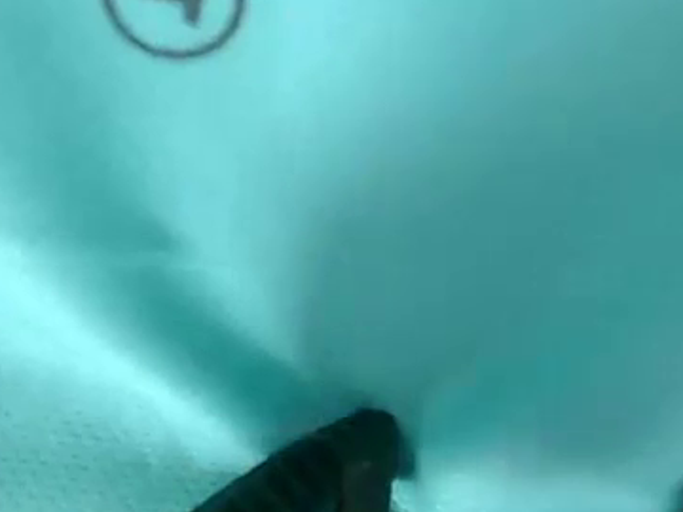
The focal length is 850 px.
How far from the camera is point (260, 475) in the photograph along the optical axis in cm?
11.2

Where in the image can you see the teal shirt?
(435, 164)

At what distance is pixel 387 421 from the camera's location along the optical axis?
0.126 m

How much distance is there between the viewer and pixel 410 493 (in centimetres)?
12.9

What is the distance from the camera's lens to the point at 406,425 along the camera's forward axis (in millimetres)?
128

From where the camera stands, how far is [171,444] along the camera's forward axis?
136mm

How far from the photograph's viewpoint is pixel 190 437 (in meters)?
0.135

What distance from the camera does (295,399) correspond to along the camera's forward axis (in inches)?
5.14
